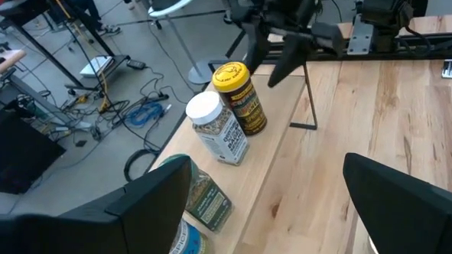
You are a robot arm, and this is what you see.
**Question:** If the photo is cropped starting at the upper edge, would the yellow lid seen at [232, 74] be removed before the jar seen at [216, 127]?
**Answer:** Yes.

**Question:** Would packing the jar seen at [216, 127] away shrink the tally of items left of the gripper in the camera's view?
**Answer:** Yes.

